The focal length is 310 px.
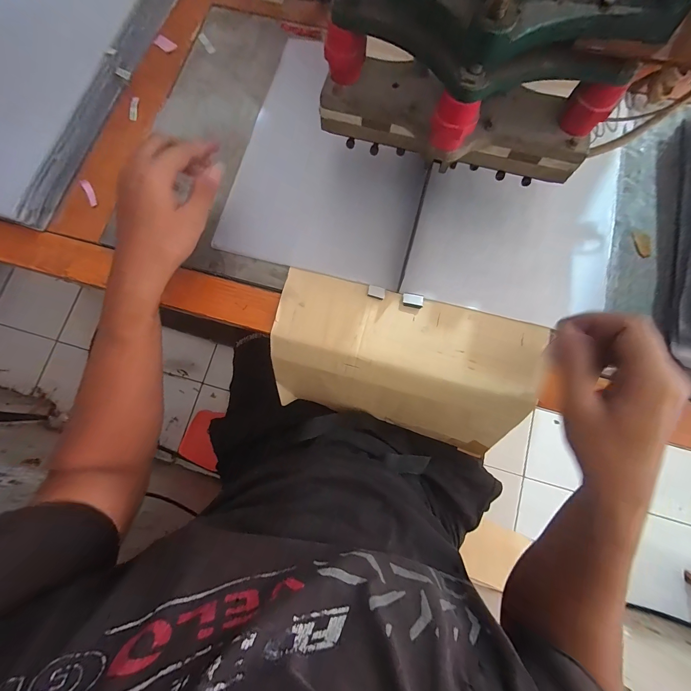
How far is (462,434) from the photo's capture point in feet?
1.358

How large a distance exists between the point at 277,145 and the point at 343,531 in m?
0.461

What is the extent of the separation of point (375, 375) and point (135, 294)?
256mm

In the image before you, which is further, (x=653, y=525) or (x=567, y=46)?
(x=653, y=525)

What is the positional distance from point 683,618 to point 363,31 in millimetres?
1820

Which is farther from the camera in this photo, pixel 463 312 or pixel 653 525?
pixel 653 525

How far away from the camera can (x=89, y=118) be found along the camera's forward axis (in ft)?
1.290

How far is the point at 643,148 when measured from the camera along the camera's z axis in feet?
1.324

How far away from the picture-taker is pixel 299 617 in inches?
7.94

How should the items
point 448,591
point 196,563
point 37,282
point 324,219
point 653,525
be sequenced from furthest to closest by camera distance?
point 37,282
point 653,525
point 324,219
point 448,591
point 196,563

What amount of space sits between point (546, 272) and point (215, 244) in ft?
1.304

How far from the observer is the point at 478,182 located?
380mm

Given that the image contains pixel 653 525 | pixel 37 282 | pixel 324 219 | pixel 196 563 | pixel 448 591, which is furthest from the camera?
pixel 37 282

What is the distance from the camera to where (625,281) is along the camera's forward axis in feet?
1.184

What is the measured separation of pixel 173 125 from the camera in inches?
15.81

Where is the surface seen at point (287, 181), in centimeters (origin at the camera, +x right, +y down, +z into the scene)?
(-7.6, -21.4, 40.3)

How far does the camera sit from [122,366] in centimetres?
32.0

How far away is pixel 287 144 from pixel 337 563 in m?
0.472

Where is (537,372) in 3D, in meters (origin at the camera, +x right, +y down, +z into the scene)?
(0.208, 0.030, 0.334)

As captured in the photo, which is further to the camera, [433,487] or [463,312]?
[433,487]

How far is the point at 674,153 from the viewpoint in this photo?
15.73 inches

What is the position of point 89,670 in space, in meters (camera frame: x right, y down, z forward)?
(-0.134, 0.170, 0.161)

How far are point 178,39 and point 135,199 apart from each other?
1.145ft
